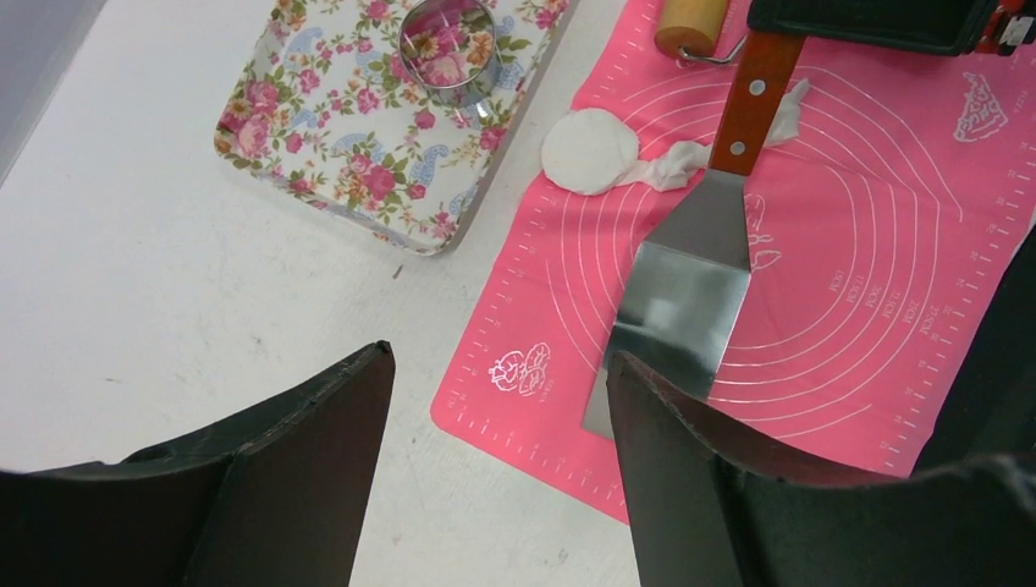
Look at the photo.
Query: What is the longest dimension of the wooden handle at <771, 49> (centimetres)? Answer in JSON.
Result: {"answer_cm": 6.9}
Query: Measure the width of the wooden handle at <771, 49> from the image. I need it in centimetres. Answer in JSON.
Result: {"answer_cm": 2.3}
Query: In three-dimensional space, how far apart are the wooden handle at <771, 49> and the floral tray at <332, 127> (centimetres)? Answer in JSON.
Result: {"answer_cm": 30.8}
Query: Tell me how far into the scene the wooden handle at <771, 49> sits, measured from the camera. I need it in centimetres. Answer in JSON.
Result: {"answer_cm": 24.0}
